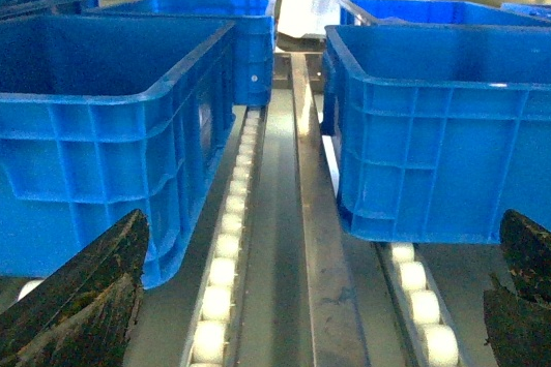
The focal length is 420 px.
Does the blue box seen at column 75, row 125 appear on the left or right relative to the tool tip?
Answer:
Easy: left.
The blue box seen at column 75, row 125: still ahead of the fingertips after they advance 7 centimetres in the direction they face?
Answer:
Yes
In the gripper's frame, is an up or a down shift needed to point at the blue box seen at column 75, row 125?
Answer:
You'd move down.
